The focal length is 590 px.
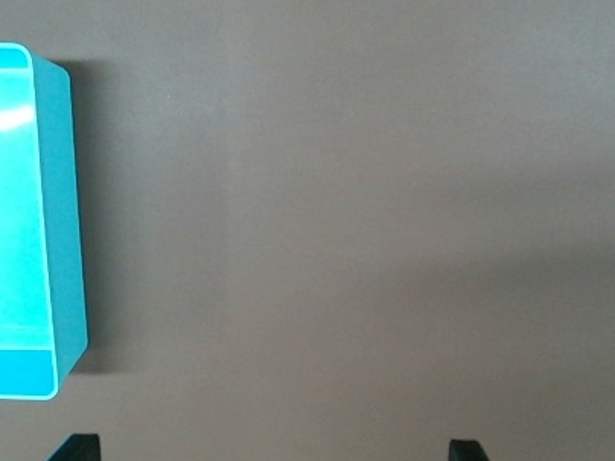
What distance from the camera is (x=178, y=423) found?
65.8cm

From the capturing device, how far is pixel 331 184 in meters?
0.61

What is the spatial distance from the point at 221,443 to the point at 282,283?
0.20 meters

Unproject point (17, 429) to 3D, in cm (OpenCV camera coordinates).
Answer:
(-33.0, 22.7, 66.3)

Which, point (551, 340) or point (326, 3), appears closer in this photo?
point (326, 3)

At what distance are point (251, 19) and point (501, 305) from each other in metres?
0.39

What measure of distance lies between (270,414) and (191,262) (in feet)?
0.63

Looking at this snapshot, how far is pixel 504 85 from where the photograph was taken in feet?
1.94

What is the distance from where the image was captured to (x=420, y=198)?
2.006 feet

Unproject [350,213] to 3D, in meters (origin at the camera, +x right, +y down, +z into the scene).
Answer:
(0.045, -0.017, 0.615)

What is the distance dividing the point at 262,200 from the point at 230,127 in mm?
81

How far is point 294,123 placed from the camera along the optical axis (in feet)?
1.97

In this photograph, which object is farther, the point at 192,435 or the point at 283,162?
the point at 192,435

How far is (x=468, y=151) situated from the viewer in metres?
0.60

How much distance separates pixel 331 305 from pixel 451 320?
13.1 cm

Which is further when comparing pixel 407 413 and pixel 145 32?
pixel 407 413

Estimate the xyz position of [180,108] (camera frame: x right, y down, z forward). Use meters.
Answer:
(-0.128, -0.123, 0.602)

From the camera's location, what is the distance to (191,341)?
25.25 inches

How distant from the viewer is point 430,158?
23.81 inches

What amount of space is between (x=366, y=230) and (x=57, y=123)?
32.2cm

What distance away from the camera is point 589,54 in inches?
23.04
